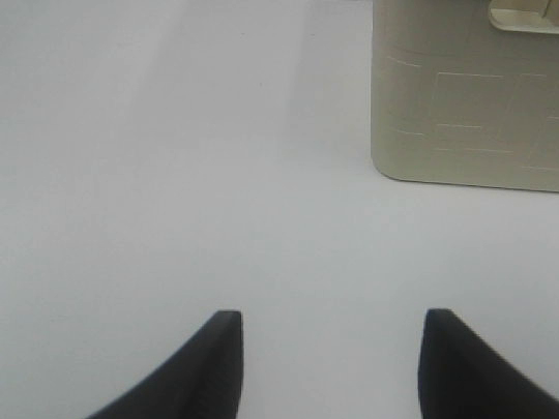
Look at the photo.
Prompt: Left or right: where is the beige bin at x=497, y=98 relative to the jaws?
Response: Right

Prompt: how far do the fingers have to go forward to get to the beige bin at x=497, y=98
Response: 0.255 metres

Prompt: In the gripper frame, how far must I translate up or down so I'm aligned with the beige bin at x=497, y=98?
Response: Up by 0.019 metres

